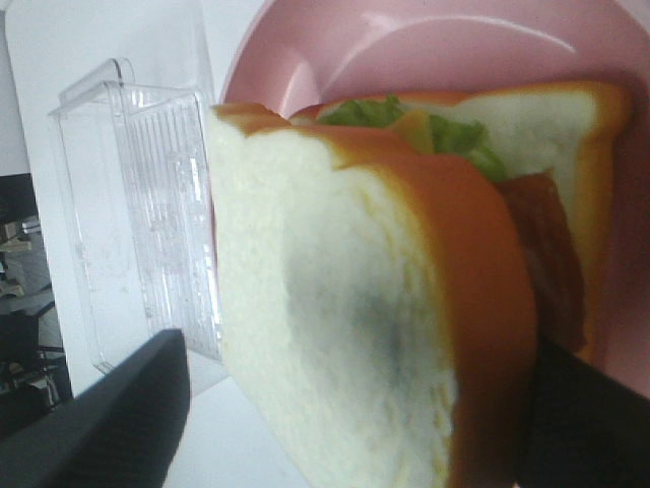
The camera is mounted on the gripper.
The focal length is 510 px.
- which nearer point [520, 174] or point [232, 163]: point [520, 174]
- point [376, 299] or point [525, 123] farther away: point [525, 123]
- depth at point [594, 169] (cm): 11.8
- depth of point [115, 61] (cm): 25.8
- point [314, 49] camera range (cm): 19.5
